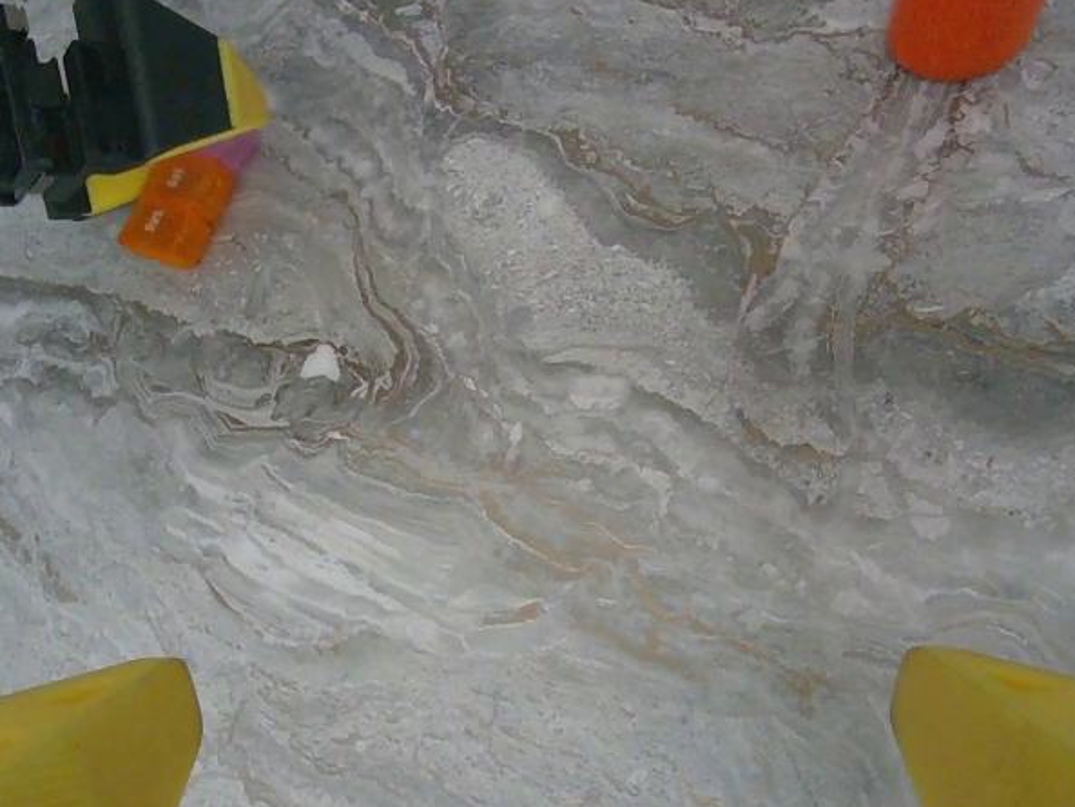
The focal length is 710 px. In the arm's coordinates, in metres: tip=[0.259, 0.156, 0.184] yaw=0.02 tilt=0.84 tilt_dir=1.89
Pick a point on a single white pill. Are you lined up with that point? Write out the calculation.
Single white pill: pixel (321, 363)
Spot straight below the gripper: (698, 680)
Gap right in the picture ~ -0.158 m
Gap up in the picture ~ 0.141 m
Picture right, in the arm's axes = (cos(yaw), sin(yaw)) = (cos(0.02), sin(0.02)) = (1.000, 0.020)
Picture up, in the arm's axes = (-sin(yaw), cos(yaw)) = (-0.020, 1.000)
Move = gap right * picture right + gap up * picture up = -0.158 * (1.000, 0.020) + 0.141 * (-0.020, 1.000) = (-0.161, 0.138) m
New position = tip + move = (0.259, 0.156) + (-0.161, 0.138) = (0.098, 0.294) m
Length of the move = sqrt((-0.161)**2 + 0.138**2) = 0.212 m
Lined up (within 0.02 m)? 0.212 >= 0.02, so no
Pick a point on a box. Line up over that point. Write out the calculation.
Box: pixel (178, 209)
Spot straight below the gripper: (698, 680)
Gap right in the picture ~ -0.234 m
Gap up in the picture ~ 0.229 m
Picture right, in the arm's axes = (cos(yaw), sin(yaw)) = (cos(0.02), sin(0.02)) = (1.000, 0.020)
Picture up, in the arm's axes = (-sin(yaw), cos(yaw)) = (-0.020, 1.000)
Move = gap right * picture right + gap up * picture up = -0.234 * (1.000, 0.020) + 0.229 * (-0.020, 1.000) = (-0.239, 0.224) m
New position = tip + move = (0.259, 0.156) + (-0.239, 0.224) = (0.020, 0.380) m
Length of the move = sqrt((-0.239)**2 + 0.224**2) = 0.328 m
Lined up already (within 0.02 m)? 0.328 >= 0.02, so no
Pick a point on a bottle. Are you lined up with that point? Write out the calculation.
Bottle: pixel (965, 24)
Spot straight below the gripper: (698, 680)
Gap right in the picture ~ 0.119 m
Gap up in the picture ~ 0.218 m
Picture right, in the arm's axes = (cos(yaw), sin(yaw)) = (cos(0.02), sin(0.02)) = (1.000, 0.020)
Picture up, in the arm's axes = (-sin(yaw), cos(yaw)) = (-0.020, 1.000)
Move = gap right * picture right + gap up * picture up = 0.119 * (1.000, 0.020) + 0.218 * (-0.020, 1.000) = (0.115, 0.220) m
New position = tip + move = (0.259, 0.156) + (0.115, 0.220) = (0.374, 0.376) m
Length of the move = sqrt(0.115**2 + 0.220**2) = 0.248 m
Lined up (within 0.02 m)? 0.248 >= 0.02, so no
